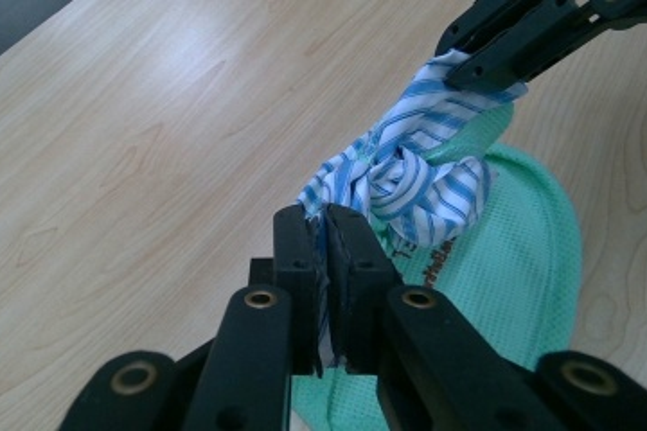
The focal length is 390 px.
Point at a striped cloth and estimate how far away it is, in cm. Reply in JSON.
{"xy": [421, 196], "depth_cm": 13.9}
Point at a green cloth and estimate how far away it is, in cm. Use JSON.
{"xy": [505, 270], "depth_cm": 19.5}
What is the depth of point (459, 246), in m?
0.202
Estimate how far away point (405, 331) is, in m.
0.062
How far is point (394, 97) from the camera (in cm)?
26.1
